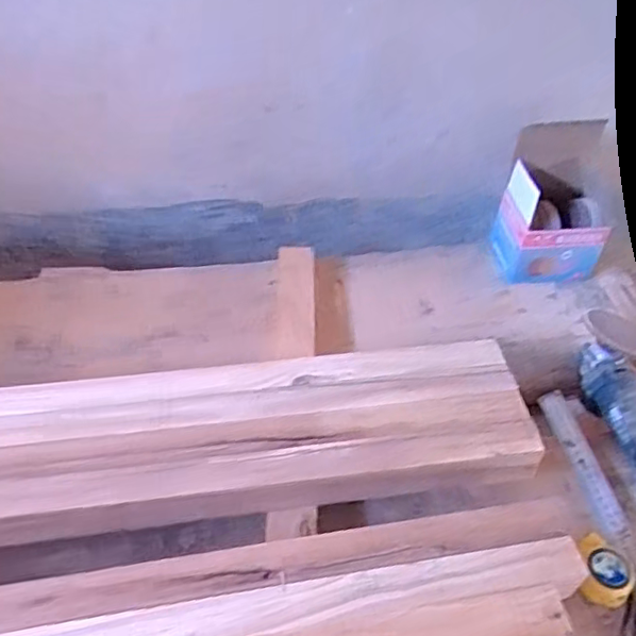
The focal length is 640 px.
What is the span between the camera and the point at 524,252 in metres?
0.916

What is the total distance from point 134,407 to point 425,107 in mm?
601

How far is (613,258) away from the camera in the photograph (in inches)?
38.58

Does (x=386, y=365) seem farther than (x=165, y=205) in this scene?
No

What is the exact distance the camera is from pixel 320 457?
64.0 cm

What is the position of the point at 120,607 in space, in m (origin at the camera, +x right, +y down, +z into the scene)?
(-0.166, 0.245, 0.537)

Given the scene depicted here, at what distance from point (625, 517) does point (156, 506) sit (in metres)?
0.508

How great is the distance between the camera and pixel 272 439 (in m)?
0.655

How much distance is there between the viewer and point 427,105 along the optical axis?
937 millimetres

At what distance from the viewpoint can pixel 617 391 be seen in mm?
776

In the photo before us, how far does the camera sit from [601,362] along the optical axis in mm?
806

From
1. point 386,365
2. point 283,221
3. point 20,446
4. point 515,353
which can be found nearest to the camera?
point 20,446

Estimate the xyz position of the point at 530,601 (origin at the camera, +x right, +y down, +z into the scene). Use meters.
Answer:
(0.184, 0.246, 0.553)

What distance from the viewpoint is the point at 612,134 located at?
35.05 inches

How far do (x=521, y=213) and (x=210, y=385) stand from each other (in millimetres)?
496

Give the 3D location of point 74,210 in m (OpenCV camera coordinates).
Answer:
(-0.395, -0.175, 1.034)

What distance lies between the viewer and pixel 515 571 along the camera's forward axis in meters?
0.569

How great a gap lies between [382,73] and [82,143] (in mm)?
444

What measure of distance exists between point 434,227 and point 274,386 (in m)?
0.520

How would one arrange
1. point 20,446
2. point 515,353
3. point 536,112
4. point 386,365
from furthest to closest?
point 536,112 > point 515,353 > point 386,365 > point 20,446

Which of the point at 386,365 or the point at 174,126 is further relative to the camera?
the point at 174,126

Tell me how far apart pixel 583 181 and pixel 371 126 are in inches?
12.63

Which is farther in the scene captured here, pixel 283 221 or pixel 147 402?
pixel 283 221
